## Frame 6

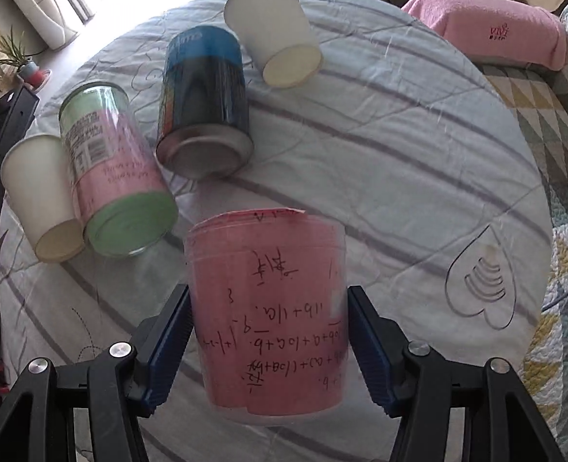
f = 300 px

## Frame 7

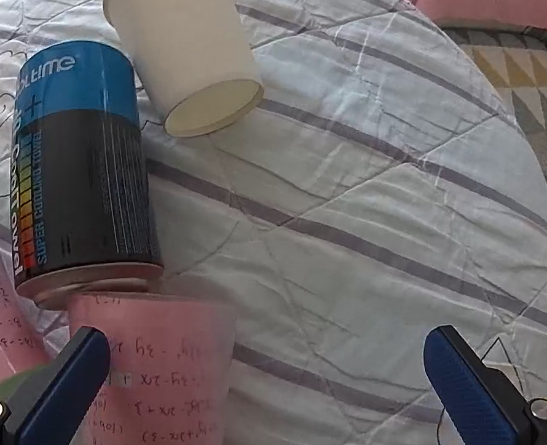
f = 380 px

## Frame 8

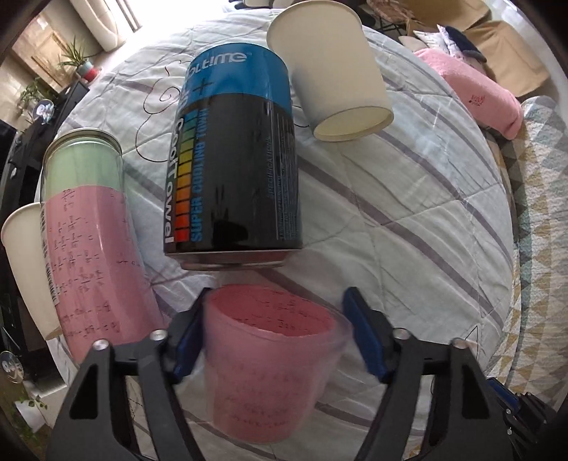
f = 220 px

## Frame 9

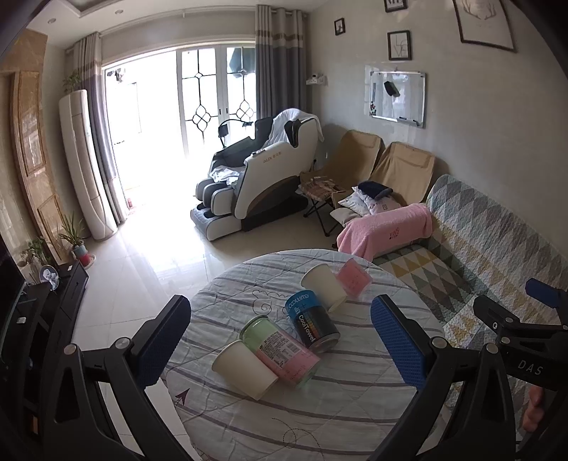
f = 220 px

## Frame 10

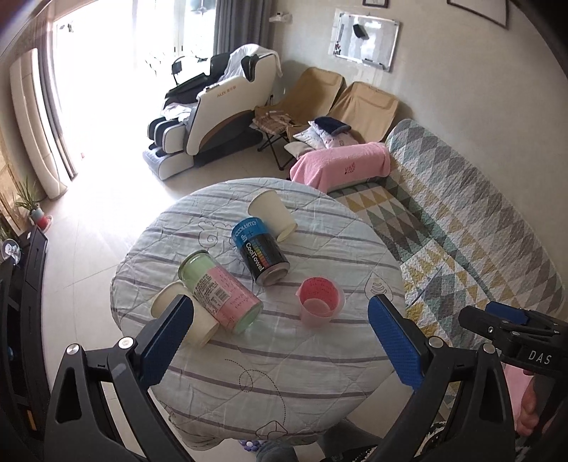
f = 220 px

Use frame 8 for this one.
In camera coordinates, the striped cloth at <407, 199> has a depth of 13.2 cm.
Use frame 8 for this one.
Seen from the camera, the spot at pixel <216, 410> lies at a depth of 7.4 cm.
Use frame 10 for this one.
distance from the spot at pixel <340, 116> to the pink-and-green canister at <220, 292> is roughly 168.9 cm
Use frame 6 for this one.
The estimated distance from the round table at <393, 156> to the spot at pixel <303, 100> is 8.7 cm.
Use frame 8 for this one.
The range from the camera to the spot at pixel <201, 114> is 7.7 cm.
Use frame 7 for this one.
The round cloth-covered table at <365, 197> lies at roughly 19.4 cm from the camera.
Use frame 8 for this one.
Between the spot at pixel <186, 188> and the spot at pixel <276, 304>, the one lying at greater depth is the spot at pixel <276, 304>.
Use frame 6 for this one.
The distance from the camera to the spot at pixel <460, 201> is 18.9 cm.
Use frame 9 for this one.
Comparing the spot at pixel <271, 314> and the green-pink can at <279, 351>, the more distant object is the spot at pixel <271, 314>.
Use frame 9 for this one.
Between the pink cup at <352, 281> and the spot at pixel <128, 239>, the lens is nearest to the pink cup at <352, 281>.
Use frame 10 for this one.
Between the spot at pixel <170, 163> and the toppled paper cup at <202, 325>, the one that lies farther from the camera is the spot at pixel <170, 163>.
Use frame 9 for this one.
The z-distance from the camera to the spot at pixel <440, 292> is 85.6 cm.
